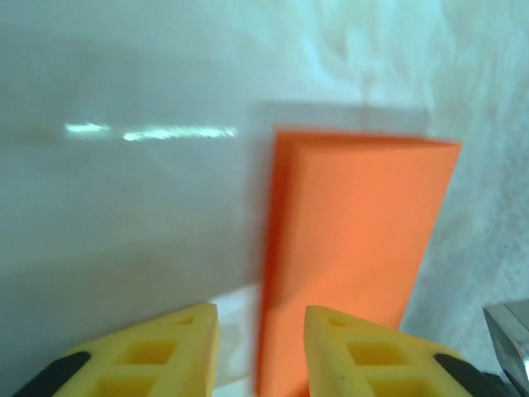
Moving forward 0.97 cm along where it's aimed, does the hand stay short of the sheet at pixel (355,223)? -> Yes.
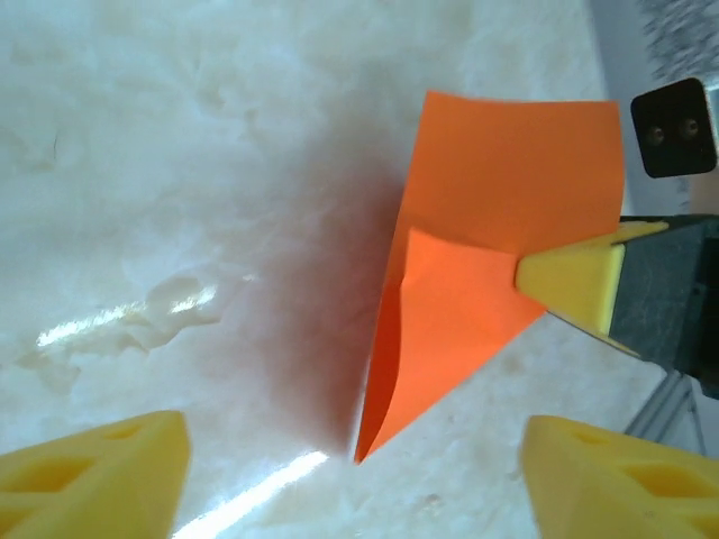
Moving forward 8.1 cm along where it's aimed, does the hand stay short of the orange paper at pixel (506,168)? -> Yes.
